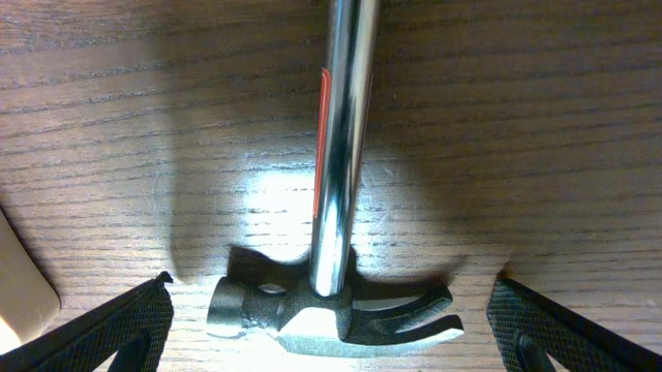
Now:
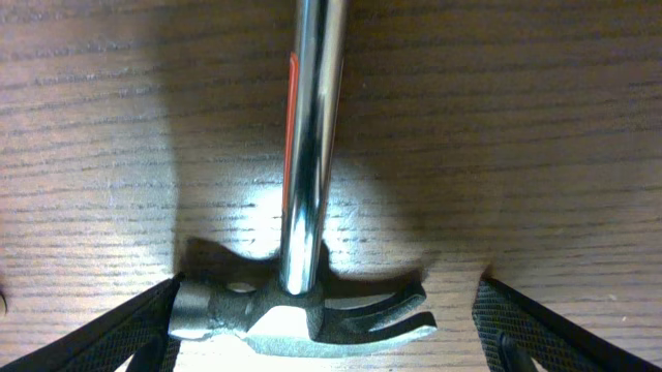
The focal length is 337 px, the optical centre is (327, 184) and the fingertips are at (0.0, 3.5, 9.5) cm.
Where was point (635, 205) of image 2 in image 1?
out of view
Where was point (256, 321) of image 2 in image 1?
[287, 322]
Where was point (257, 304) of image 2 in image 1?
[288, 305]
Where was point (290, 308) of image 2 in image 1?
[320, 310]
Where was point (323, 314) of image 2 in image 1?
[352, 315]
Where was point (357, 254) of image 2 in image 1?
[387, 258]
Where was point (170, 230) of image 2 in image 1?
[208, 235]
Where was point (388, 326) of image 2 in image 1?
[415, 327]
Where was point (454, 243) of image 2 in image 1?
[485, 247]
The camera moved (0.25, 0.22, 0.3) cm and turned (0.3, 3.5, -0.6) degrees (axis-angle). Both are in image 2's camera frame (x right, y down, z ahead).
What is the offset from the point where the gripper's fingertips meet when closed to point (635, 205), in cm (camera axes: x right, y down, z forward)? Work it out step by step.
Same point in image 1: out of view, so can't triangulate
Depth by eye ≈ 8.1 cm
Right of the camera = (x - centre x) · depth / focal length = (635 - 327) · 8.1 / 337 = 7.4 cm
Down from the camera = (y - centre y) · depth / focal length = (205 - 184) · 8.1 / 337 = 0.5 cm
Offset = (right, down, depth) - fingertips = (7.4, 0.5, 8.1) - (0.0, 3.5, 9.5) = (7.4, -3.0, -1.4) cm
Would closing now pinch that exact spot? no
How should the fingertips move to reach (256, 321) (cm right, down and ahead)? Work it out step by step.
Same point in image 1: (287, 322)
Lens distortion: small, but the point shifts too little to triangulate reliably
Depth by eye ≈ 8.5 cm
Right of the camera = (x - centre x) · depth / focal length = (256 - 327) · 8.5 / 337 = -1.8 cm
Down from the camera = (y - centre y) · depth / focal length = (321 - 184) · 8.5 / 337 = 3.5 cm
Offset = (right, down, depth) - fingertips = (-1.8, 3.5, 8.5) - (0.0, 3.5, 9.5) = (-1.8, 0.0, -1.0) cm
Would closing now pinch that exact spot? yes
